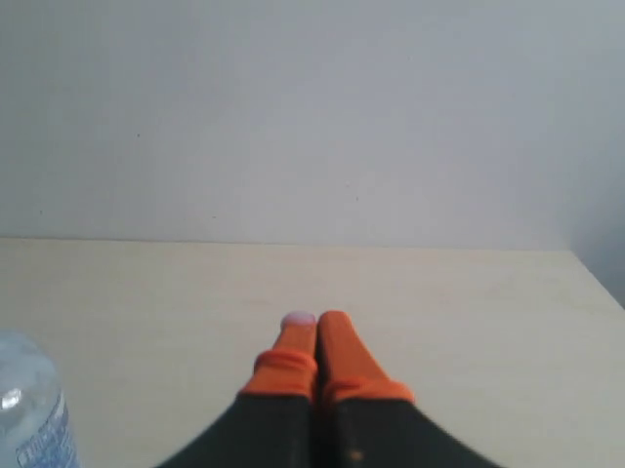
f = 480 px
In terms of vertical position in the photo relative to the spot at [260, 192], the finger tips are further down.
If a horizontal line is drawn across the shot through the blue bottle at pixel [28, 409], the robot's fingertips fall above it.
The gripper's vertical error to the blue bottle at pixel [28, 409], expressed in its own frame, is 0.123 m down.
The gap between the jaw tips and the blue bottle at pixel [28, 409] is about 0.232 m.
